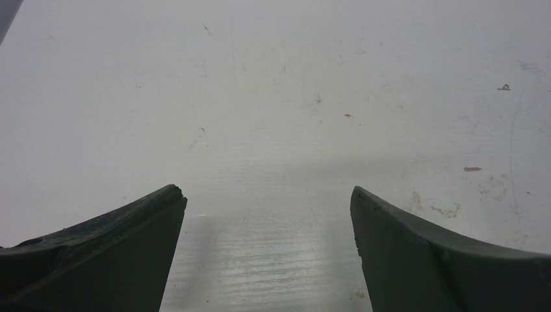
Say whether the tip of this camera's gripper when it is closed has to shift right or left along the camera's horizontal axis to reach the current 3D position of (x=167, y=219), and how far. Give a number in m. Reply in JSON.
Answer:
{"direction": "left", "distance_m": 0.042}

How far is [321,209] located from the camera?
191 millimetres

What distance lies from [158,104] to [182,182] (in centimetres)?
7.5

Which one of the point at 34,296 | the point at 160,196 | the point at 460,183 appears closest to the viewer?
the point at 34,296

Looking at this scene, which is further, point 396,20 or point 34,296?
point 396,20

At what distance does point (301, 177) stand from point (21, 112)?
0.234m

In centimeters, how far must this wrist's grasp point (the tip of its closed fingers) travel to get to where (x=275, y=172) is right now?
5.5

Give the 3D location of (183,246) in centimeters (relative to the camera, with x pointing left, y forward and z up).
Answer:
(5.8, 18.0, -5.6)

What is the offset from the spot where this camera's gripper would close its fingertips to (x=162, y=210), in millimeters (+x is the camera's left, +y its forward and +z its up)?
(42, -30, -5)

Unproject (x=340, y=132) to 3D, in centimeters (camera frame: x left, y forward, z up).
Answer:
(-5.2, 21.9, 2.1)

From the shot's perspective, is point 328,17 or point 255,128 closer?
point 255,128

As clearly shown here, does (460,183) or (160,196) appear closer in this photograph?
(160,196)

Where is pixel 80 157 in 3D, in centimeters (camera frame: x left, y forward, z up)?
(14.6, 20.9, 0.2)

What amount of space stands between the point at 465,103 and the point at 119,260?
265 mm

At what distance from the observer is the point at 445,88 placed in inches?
9.43

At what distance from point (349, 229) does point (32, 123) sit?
25.7 centimetres

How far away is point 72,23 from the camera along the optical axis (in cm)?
27.7

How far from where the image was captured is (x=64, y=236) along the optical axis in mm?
76

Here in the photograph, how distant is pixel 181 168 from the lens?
20.5 centimetres

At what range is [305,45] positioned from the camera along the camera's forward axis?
0.863ft

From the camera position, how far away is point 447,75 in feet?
0.808

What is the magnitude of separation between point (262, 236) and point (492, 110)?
21.3 cm

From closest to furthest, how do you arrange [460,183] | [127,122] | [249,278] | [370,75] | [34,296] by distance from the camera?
[34,296]
[249,278]
[460,183]
[127,122]
[370,75]

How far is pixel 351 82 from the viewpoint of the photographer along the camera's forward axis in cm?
24.2

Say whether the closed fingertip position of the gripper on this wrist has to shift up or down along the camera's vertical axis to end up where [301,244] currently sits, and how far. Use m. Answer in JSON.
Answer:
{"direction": "down", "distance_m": 0.037}

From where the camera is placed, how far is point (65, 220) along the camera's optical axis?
0.187 metres

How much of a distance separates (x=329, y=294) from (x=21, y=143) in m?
0.251
